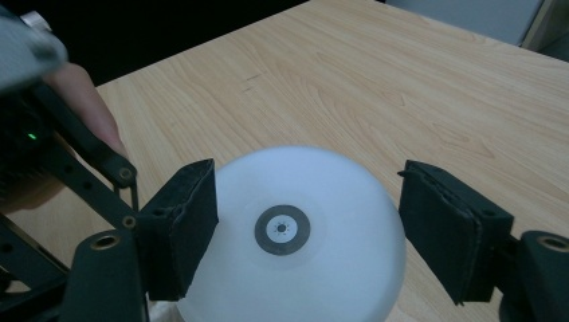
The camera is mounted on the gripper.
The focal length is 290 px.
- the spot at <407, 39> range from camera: 0.407 meters
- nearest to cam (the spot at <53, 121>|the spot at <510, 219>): The spot at <510, 219>
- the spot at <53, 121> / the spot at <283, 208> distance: 0.103 meters
